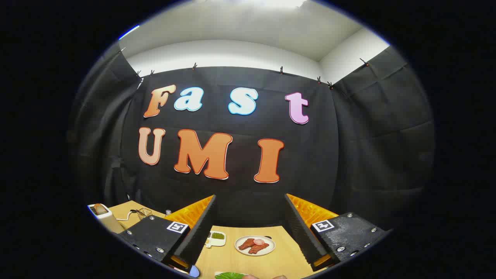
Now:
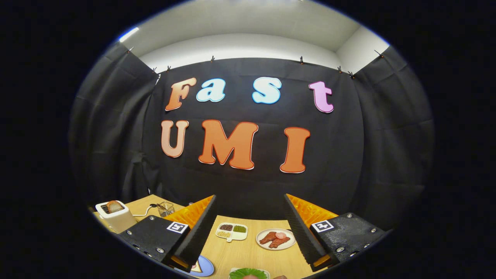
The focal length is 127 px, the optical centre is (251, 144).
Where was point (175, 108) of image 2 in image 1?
[153, 115]
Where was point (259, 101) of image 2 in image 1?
[235, 112]
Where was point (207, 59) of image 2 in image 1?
[189, 65]
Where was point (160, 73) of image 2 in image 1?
[143, 77]
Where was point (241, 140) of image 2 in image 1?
[215, 150]
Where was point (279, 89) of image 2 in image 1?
[255, 100]
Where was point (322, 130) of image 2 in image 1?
[297, 141]
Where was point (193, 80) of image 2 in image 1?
[173, 87]
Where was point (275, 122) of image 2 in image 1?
[249, 133]
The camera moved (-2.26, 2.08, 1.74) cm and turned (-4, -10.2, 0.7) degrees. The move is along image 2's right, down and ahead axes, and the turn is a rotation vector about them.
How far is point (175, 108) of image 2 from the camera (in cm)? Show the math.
In image 1: (153, 115)
Lens distortion: too large to triangulate
Estimated depth ~ 92.4 cm
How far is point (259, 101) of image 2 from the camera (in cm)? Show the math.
In image 1: (235, 112)
Lens distortion: too large to triangulate
Estimated depth ~ 82.5 cm
